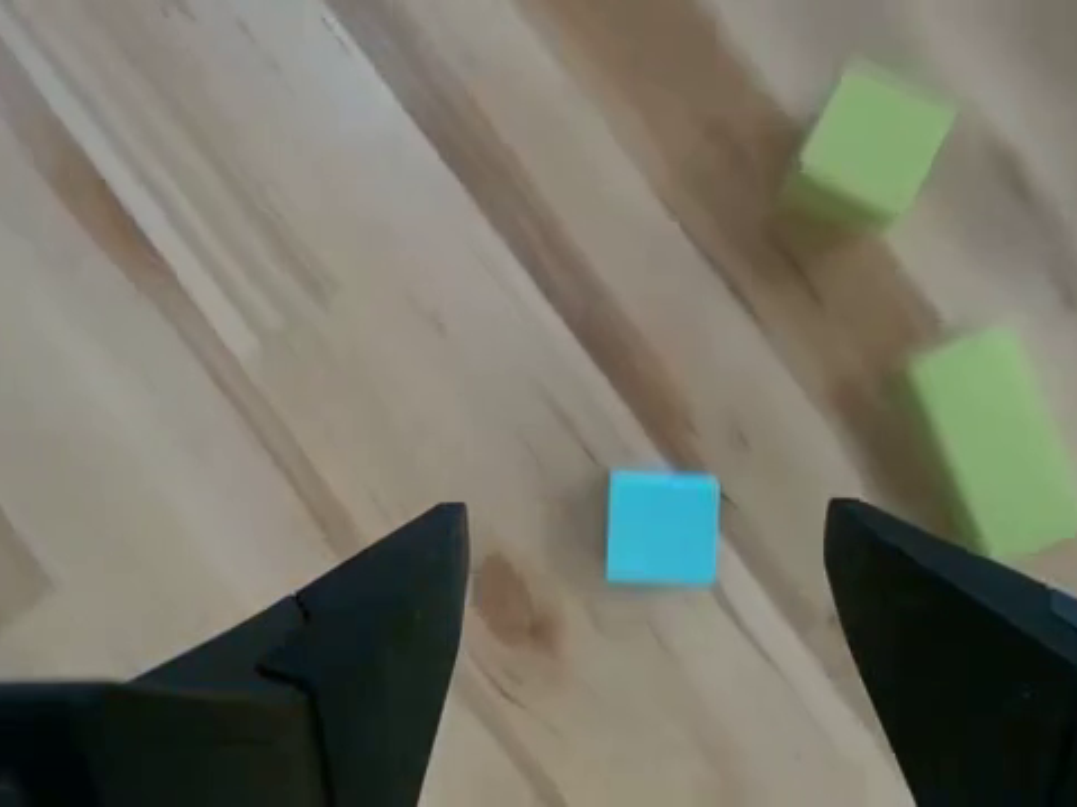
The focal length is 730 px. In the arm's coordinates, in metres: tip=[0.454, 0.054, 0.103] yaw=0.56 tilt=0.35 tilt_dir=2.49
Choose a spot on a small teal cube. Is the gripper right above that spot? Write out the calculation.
Small teal cube: at (660, 532)
Spot straight below the gripper: (668, 456)
Error right in the picture ≈ -0.002 m
Error up in the picture ≈ -0.020 m
Picture right, in the arm's axes = (cos(yaw), sin(yaw)) = (cos(0.56), sin(0.56)) = (0.847, 0.531)
Picture up, in the arm's axes = (-sin(yaw), cos(yaw)) = (-0.531, 0.847)
Move = error right · picture right + error up · picture up = -0.002 · (0.847, 0.531) + (-0.020) · (-0.531, 0.847) = (0.009, -0.018) m
Goal = tip + move = (0.454, 0.054) + (0.009, -0.018) = (0.463, 0.036) m
Length of the move = √(0.009² + (-0.018)²) = 0.02012 m
Lined up (within 0.02 m)? 0.02012 ≥ 0.02, so no
